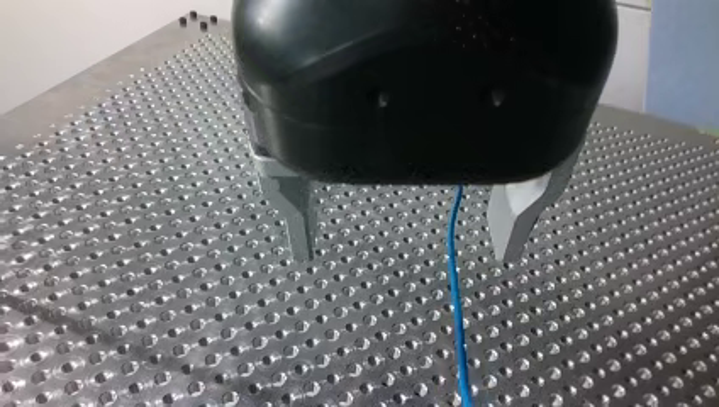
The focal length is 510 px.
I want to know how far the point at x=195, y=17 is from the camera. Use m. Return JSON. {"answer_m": 0.725}
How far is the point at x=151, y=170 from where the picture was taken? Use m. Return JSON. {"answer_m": 0.435}
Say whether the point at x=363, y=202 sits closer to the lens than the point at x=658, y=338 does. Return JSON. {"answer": false}
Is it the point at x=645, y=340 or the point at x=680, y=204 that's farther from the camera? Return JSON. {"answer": "point at x=680, y=204"}
